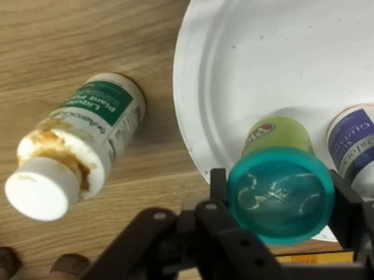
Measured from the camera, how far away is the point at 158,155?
0.796ft

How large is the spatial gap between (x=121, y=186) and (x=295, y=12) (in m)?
0.174

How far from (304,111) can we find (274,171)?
0.076m

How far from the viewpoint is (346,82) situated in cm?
19.2

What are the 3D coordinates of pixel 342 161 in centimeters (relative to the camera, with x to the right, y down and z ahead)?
(8.7, 1.2, 18.0)

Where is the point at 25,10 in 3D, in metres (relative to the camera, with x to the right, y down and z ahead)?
(-0.093, -0.075, 0.203)

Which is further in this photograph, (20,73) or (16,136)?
(16,136)

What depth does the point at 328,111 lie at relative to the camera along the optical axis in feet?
0.665

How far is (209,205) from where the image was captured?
0.408ft

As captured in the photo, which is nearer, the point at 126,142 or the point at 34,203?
the point at 34,203

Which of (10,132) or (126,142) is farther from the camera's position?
(10,132)

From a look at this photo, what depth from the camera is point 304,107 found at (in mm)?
204

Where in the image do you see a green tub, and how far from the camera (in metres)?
(279, 137), 0.157 metres

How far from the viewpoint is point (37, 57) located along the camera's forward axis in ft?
0.714

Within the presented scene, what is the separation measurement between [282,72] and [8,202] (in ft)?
0.805

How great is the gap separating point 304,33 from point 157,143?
11.9 cm

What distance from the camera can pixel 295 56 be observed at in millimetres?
189

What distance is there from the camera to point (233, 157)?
0.221m

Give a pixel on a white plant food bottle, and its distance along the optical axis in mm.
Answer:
(97, 109), 173 mm
